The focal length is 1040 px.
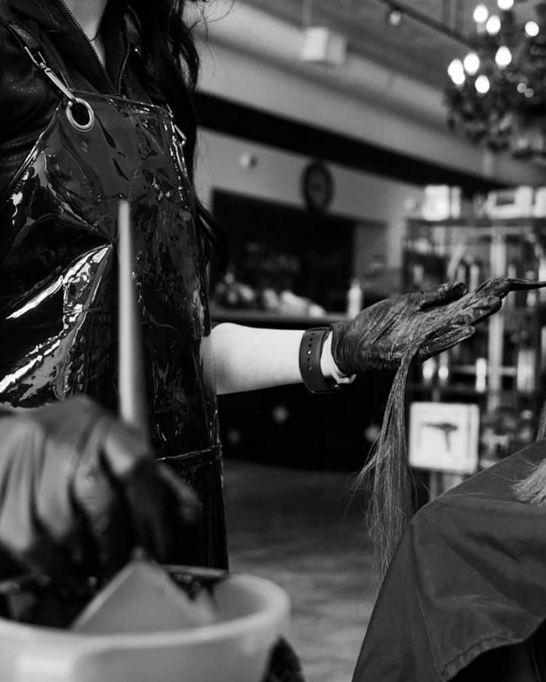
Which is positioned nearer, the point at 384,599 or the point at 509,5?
the point at 384,599

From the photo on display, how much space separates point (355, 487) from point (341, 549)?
156 inches

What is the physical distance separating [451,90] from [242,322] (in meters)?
2.36

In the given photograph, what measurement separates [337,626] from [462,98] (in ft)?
10.4

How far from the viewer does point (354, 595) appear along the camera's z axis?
14.1 feet

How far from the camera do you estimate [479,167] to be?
499 inches

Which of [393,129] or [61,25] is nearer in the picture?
[61,25]

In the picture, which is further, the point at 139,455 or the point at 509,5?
the point at 509,5

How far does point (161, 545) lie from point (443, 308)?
2.57 feet

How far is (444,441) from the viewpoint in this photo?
4.67 meters

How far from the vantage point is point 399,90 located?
916 centimetres

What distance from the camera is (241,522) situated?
5.73 meters

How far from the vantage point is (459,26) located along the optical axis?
854 centimetres

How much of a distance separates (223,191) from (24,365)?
8.39 m

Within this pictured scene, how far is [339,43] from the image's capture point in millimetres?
7458

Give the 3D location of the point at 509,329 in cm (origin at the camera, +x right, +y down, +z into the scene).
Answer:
(120, -6, 532)

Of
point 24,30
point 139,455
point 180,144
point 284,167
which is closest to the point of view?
point 139,455

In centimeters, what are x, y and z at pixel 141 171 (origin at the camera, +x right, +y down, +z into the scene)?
(-14, -18, 106)

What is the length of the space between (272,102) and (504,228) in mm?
3975

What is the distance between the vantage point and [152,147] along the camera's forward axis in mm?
1083

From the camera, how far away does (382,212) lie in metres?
11.7

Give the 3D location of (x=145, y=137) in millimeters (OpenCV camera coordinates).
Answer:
(-135, -214, 1075)

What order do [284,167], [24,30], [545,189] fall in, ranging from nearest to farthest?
[24,30] < [545,189] < [284,167]
